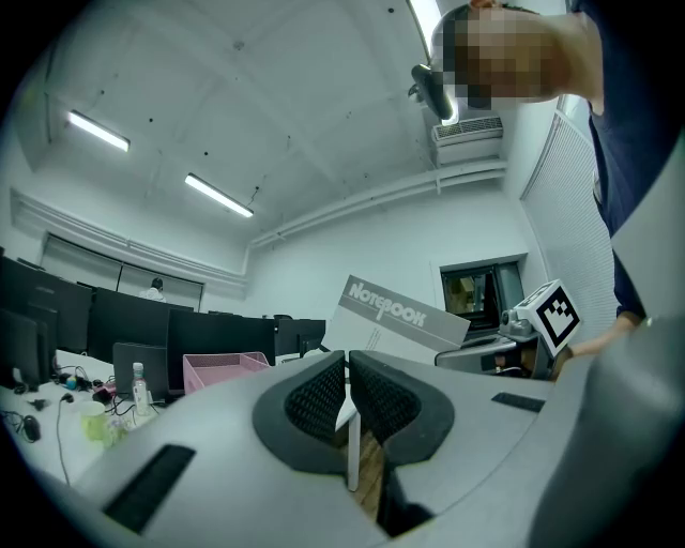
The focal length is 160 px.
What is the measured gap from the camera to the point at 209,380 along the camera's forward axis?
0.379m

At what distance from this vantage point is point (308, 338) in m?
1.456

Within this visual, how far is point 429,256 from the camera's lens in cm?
194.5

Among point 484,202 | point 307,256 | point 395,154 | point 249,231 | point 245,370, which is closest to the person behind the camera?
point 245,370

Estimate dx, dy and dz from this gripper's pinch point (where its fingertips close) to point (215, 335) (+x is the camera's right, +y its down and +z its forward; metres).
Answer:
(-0.558, 0.213, 0.456)

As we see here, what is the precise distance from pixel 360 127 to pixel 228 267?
3686 mm

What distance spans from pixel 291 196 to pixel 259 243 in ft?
4.438

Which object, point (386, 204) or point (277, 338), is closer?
point (277, 338)

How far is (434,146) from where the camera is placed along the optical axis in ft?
5.591

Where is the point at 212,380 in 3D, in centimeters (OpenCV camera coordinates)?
(-43.0, 35.1, 38.6)

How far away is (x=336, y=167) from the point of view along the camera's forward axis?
228.2 cm

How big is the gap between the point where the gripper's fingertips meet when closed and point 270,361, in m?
0.885

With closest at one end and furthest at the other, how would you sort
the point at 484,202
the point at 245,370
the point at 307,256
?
the point at 245,370 → the point at 484,202 → the point at 307,256

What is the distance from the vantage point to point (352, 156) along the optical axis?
210.1cm

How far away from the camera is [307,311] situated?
2676 millimetres

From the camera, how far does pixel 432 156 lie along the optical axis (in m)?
1.931

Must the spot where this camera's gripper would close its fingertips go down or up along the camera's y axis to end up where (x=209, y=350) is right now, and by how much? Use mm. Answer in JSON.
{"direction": "down", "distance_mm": 269}

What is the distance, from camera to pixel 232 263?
3.344 metres

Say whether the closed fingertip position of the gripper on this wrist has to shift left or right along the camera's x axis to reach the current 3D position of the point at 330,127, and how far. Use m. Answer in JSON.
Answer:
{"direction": "left", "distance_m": 0.176}

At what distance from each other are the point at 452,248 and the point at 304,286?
94.23 inches

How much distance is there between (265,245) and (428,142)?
3970 mm

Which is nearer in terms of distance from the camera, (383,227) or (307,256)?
(383,227)

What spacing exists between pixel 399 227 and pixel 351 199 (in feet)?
2.716

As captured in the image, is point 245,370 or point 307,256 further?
point 307,256

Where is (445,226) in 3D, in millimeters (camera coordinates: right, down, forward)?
(1392, -647, 1937)

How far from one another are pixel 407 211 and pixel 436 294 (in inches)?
51.78

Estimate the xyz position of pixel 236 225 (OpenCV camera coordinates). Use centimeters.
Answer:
(-259.1, -117.6, 340.2)
